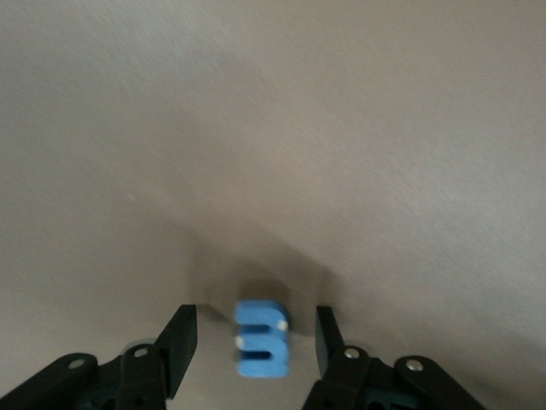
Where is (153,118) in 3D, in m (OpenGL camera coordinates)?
(-0.052, 0.039, -0.141)

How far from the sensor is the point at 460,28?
5.17 inches

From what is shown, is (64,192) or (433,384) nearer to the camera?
(433,384)

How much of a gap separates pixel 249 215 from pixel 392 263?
0.223ft

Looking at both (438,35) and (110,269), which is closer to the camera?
(438,35)

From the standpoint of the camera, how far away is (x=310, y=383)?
162 millimetres

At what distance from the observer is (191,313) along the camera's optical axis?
0.492 ft

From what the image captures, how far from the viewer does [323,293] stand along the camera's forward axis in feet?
0.503

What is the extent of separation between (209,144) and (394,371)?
11.1 cm

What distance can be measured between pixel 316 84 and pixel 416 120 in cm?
4.5

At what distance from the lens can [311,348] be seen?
15.8 cm

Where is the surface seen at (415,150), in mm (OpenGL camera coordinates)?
(59, 25, -140)

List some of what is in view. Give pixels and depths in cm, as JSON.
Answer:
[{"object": "blue letter", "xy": [260, 338], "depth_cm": 14.1}]

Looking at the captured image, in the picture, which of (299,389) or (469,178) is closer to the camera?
(469,178)

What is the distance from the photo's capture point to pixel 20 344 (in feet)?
0.532

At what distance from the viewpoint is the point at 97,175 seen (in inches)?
5.76

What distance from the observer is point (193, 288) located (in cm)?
15.5

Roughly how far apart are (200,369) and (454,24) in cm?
19.0
